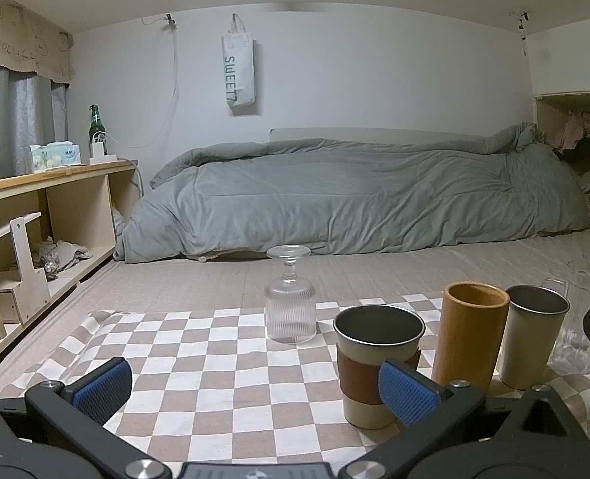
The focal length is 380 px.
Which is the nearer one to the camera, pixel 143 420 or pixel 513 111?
pixel 143 420

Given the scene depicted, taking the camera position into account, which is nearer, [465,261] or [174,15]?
[465,261]

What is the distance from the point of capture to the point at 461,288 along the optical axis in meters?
0.373

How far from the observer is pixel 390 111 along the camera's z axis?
1.558 m

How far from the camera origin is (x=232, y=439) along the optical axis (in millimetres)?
318

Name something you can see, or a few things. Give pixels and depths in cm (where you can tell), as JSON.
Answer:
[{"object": "checkered cloth", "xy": [206, 359], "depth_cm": 45.9}, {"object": "clear ribbed stemmed glass", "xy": [290, 304]}]

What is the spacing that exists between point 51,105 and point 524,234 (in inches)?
75.54

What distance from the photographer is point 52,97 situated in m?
1.257

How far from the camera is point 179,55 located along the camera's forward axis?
4.576 feet

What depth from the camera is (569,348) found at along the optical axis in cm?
41.1

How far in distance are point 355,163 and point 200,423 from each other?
1201 millimetres

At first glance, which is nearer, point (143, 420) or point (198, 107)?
point (143, 420)

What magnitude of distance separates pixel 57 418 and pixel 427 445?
8.3cm

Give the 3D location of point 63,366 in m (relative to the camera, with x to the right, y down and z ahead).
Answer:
(-0.352, 0.191, 0.470)

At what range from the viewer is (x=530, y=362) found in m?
0.348

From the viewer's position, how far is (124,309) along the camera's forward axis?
2.480 feet

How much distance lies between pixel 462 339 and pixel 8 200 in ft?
3.680

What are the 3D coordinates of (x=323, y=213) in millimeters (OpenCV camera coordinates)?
(93, -85, 1210)
